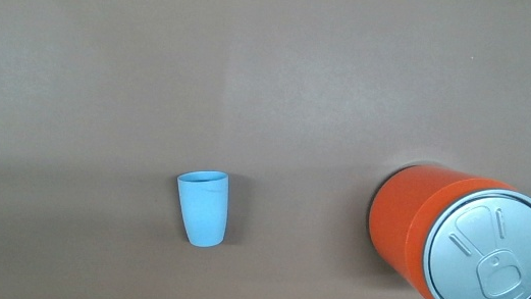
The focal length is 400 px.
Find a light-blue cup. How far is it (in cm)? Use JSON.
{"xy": [201, 189], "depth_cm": 58.0}
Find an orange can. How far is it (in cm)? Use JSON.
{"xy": [475, 245], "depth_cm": 46.0}
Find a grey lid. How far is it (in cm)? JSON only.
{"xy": [491, 260], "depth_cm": 46.1}
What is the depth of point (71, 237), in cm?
65.1
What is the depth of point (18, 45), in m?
0.611
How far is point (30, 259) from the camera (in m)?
0.653
